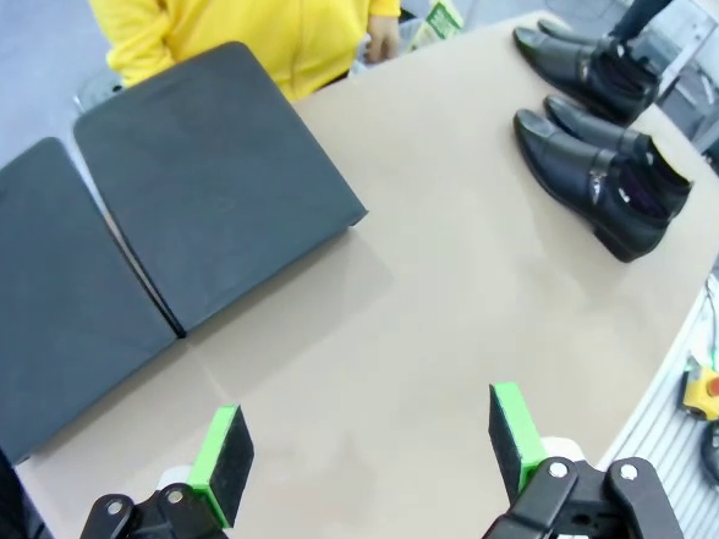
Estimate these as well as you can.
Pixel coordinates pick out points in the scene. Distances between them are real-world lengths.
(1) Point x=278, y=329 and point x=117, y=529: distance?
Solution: approx. 36.6 centimeters
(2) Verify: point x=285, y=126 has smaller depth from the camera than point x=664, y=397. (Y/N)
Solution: Y
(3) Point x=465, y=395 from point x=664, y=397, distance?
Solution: approx. 46.9 centimeters
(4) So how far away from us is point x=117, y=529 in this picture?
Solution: approx. 7.9 centimeters
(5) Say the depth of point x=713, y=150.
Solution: approx. 186.4 centimeters
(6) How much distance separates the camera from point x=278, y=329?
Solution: approx. 44.4 centimeters
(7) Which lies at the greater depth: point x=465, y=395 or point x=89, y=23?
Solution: point x=89, y=23
